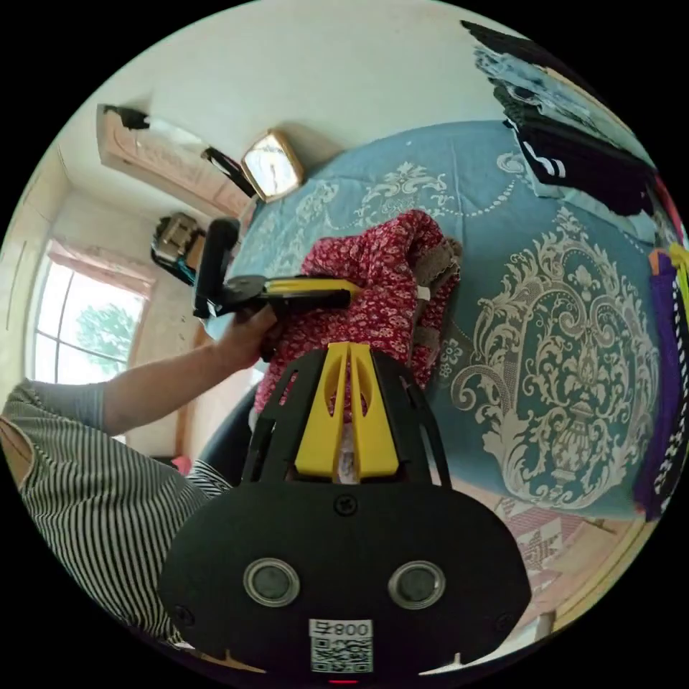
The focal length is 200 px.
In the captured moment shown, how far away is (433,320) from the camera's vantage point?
0.31m

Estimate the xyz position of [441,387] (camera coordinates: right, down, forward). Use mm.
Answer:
(156, 60, 305)

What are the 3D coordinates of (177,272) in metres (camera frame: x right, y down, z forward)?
(-2.392, -1.105, 2.133)

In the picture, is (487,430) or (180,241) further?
(180,241)

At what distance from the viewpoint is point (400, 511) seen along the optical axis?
0.04 m

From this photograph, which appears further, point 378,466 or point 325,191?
point 325,191

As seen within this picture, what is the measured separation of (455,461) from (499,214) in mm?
490

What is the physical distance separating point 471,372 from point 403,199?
0.49 metres

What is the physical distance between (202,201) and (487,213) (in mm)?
2651

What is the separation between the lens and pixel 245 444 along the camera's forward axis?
18.83 inches

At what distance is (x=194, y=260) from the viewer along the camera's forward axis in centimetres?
204.3

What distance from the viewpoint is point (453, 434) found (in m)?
0.28

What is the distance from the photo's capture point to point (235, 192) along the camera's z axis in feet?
4.54

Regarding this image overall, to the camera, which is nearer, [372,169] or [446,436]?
[446,436]

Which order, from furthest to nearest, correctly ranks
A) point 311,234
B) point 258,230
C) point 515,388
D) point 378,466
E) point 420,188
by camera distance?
point 258,230 > point 311,234 > point 420,188 > point 515,388 > point 378,466

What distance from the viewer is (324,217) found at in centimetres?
65.8

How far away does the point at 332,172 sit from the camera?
0.73 metres

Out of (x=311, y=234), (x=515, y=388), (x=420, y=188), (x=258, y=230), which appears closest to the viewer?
(x=515, y=388)

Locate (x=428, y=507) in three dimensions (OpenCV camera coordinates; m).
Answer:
(0.023, 0.044, 0.043)

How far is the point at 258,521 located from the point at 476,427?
0.32m

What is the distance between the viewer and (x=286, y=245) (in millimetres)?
766

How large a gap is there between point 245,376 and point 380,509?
2.17m

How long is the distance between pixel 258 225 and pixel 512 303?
1.36 m
